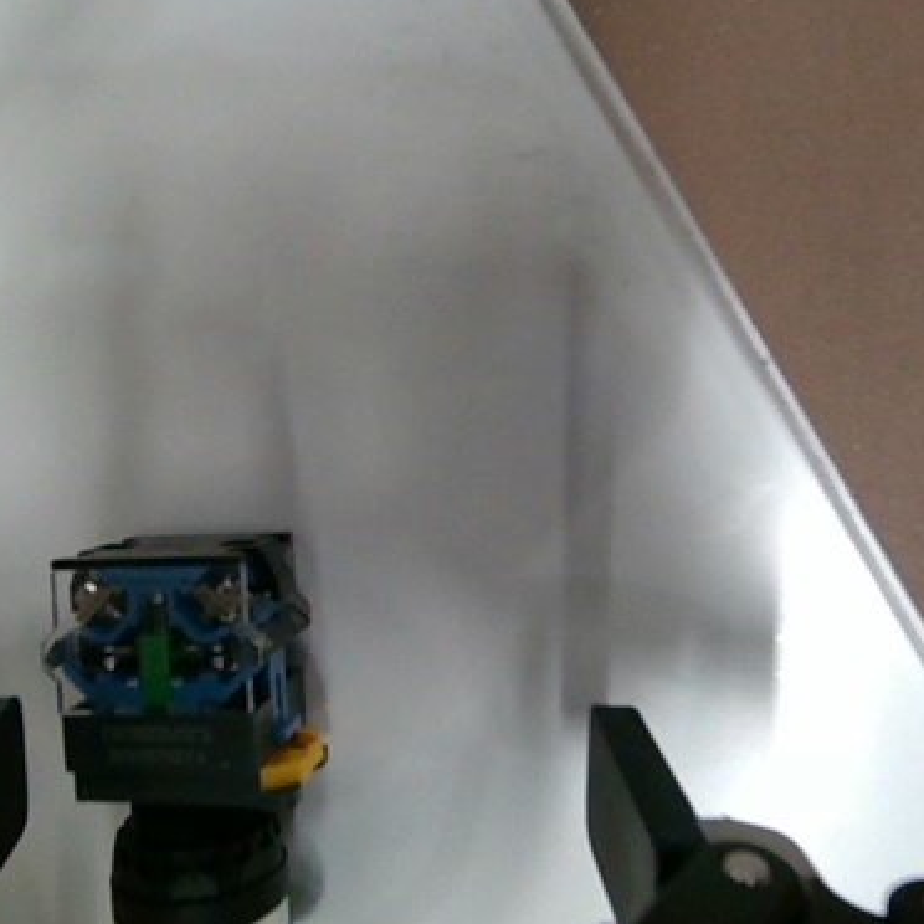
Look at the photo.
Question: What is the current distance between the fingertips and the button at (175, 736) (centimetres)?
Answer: About 2.6 centimetres

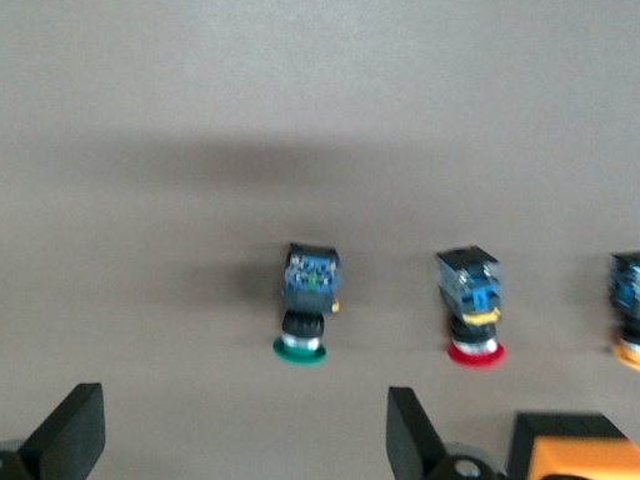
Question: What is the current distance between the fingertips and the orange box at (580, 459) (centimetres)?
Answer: About 29.4 centimetres

